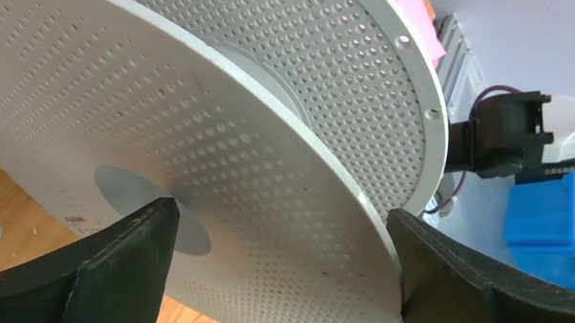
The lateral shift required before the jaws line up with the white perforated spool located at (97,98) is 5.1 centimetres to the left.
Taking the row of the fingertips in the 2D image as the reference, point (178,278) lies below it.
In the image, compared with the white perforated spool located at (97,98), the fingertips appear lower.
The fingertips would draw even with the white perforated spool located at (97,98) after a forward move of 0.5 centimetres.
